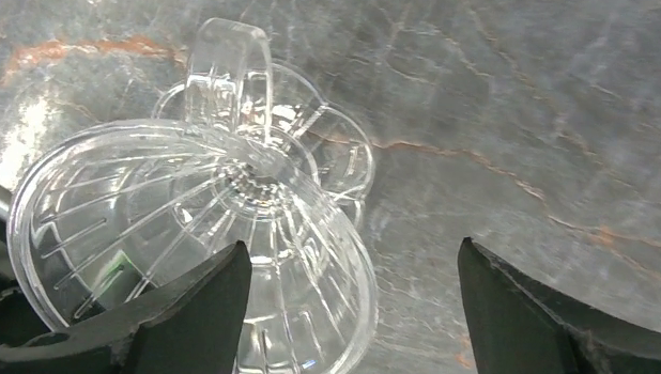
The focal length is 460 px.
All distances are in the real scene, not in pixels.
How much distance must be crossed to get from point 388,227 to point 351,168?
3.4 cm

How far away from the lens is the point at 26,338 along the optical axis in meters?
0.220

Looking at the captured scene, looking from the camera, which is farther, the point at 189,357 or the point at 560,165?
the point at 560,165

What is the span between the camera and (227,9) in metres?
0.176

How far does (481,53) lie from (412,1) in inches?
1.26

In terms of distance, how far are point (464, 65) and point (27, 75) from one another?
0.179 metres

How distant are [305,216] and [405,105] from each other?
6.8 centimetres

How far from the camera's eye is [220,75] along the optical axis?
18.3 centimetres

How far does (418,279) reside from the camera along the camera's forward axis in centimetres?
22.5

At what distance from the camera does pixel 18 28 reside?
191mm

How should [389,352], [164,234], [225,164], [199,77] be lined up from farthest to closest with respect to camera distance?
[389,352] → [164,234] → [225,164] → [199,77]

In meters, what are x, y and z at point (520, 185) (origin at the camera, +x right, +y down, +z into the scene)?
(0.081, -0.001, 0.193)

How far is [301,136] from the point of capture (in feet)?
0.644

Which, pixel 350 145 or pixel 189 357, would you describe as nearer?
pixel 189 357

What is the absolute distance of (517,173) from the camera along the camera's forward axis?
0.190m

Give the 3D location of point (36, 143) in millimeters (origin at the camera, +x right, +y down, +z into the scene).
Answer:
(-132, -19, 217)

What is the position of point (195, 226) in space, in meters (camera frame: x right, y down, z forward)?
(-0.064, 0.019, 0.225)

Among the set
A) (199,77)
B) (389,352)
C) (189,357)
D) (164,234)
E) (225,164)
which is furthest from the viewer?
(389,352)

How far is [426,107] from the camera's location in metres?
0.182

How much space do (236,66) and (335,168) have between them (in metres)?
0.058

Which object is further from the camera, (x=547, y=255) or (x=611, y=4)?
(x=547, y=255)

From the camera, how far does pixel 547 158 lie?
185 millimetres

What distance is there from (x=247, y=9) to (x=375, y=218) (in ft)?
0.335
